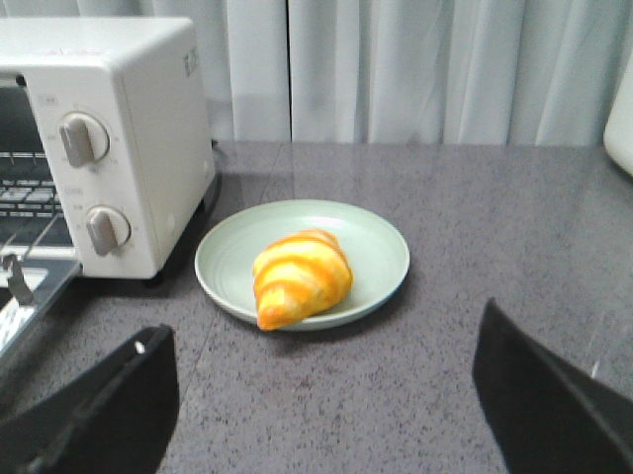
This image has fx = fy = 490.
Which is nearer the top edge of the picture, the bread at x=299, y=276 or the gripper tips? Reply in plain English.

The bread at x=299, y=276 is closer to the top edge than the gripper tips.

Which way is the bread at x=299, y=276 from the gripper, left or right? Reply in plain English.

Left.

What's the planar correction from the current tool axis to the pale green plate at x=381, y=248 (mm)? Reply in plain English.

It's 61 millimeters right and 119 millimeters down.

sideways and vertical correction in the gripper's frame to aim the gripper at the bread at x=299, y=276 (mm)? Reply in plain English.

Move 16 millimeters left and 94 millimeters down.

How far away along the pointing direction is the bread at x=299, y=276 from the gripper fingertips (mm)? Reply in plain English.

233 millimeters or so.

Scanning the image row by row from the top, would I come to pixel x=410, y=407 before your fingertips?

No.

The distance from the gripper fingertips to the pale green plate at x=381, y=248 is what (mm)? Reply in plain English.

Roughly 370 millimeters.

